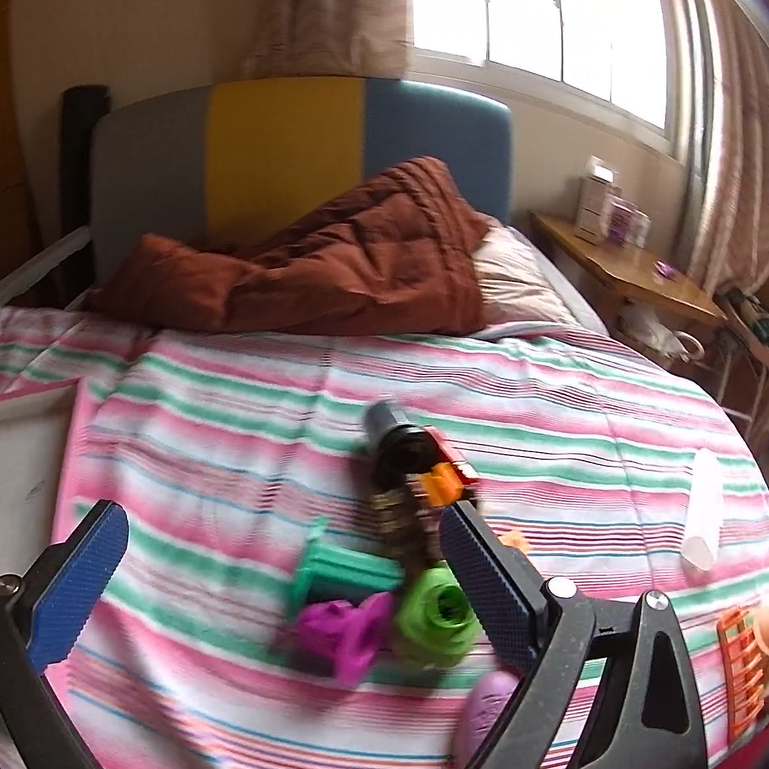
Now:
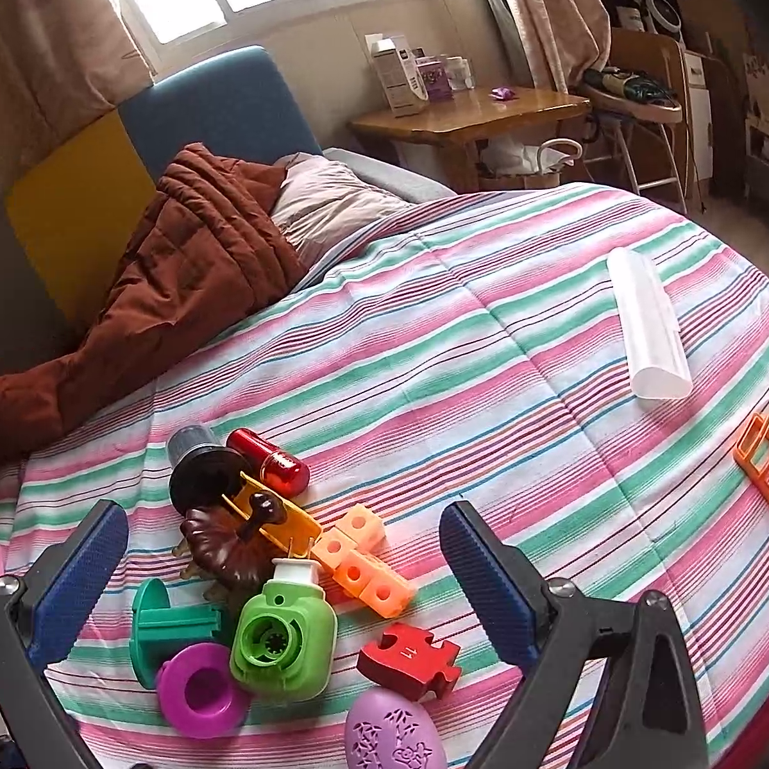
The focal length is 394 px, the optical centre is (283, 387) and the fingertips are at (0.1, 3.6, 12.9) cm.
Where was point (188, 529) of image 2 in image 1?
[411, 490]
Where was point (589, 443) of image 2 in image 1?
[647, 565]
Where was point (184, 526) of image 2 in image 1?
[409, 484]
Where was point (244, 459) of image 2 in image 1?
[437, 454]
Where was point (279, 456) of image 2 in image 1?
[465, 467]
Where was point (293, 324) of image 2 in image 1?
[477, 366]
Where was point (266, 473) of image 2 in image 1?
[448, 474]
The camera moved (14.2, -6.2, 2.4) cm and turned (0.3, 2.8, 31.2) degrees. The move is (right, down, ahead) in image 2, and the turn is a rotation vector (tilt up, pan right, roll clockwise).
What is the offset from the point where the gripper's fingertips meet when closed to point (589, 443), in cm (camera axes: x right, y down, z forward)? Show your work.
Same point in image 1: (647, 565)
Lens distortion: too large to triangulate
Depth by eye ≈ 18.8 cm
Right of the camera ≈ 19.0 cm
Down from the camera ≈ 3.4 cm
Offset = (right, down, depth) - fingertips = (19.0, 3.4, 18.8) - (0.1, 3.6, 12.9) = (18.9, -0.2, 5.9) cm
Would the fingertips close on that exact spot? no
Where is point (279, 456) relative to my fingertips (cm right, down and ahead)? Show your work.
Same point in image 1: (465, 467)
Lens distortion: too large to triangulate
Depth by eye ≈ 25.4 cm
Right of the camera = (x - centre x) · depth / focal length = (279 - 283) · 25.4 / 394 = -0.3 cm
Down from the camera = (y - centre y) · depth / focal length = (456 - 387) · 25.4 / 394 = 4.4 cm
Offset = (right, down, depth) - fingertips = (-0.3, 4.4, 25.4) - (0.1, 3.6, 12.9) = (-0.4, 0.8, 12.5) cm
Would the fingertips close on that exact spot? no
